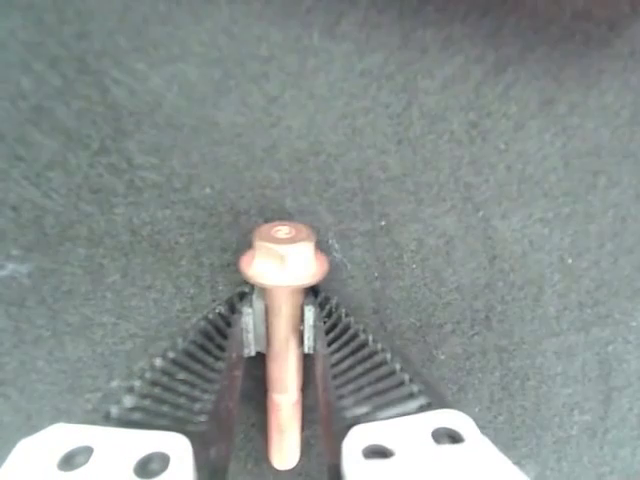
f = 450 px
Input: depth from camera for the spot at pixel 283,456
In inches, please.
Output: 5.7 in.
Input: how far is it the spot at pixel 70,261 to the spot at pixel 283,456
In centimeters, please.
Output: The distance is about 8.8 cm.
